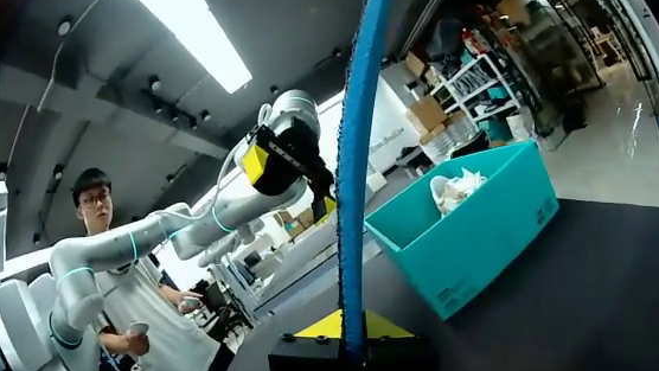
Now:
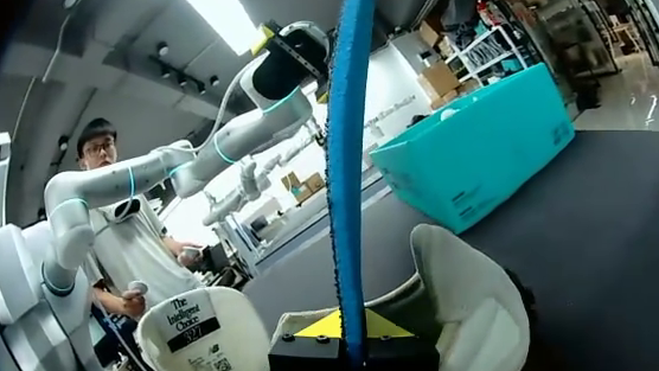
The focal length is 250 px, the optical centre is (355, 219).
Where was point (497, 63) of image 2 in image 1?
[483, 91]
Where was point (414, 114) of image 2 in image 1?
[403, 146]
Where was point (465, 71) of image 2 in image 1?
[452, 100]
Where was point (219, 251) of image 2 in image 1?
[215, 290]
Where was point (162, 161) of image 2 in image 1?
[161, 225]
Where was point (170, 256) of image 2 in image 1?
[170, 306]
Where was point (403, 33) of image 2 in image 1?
[390, 64]
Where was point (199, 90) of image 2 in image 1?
[191, 125]
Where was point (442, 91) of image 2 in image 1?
[430, 126]
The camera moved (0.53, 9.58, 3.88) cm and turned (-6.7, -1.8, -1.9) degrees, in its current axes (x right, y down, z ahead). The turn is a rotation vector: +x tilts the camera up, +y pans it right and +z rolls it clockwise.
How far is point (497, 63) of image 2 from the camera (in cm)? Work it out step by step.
Match in image 1: (483, 91)
Lens distortion: too large to triangulate
Depth by eye ≈ 248.6 cm
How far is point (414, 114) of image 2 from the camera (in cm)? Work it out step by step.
Match in image 1: (403, 146)
Lens distortion: too large to triangulate
Depth by eye ≈ 429.1 cm
